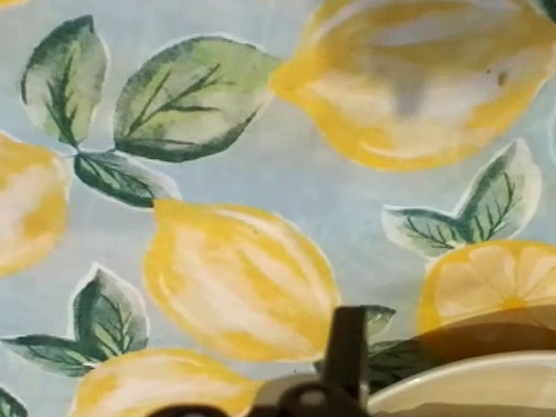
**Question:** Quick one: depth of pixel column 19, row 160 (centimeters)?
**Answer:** approx. 26.3 cm

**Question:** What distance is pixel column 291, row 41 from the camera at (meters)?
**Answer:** approx. 0.235 m

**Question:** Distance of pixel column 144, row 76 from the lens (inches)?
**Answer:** approx. 9.6 in

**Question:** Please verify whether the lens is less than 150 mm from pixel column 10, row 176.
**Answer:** no

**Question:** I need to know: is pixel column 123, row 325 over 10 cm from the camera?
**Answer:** yes

